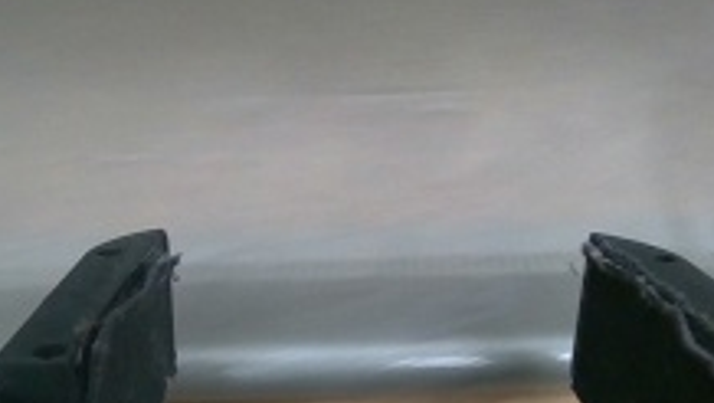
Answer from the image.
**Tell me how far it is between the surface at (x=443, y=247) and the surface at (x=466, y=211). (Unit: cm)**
approx 1.0 cm

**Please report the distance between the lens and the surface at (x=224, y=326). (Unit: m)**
Its depth is about 0.127 m.

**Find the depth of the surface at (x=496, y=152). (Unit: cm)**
Around 15.3 cm.

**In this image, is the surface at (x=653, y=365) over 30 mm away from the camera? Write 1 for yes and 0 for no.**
1

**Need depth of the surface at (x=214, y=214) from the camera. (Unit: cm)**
I'd estimate 14.0 cm.

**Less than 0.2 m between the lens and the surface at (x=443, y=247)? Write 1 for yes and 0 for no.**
1

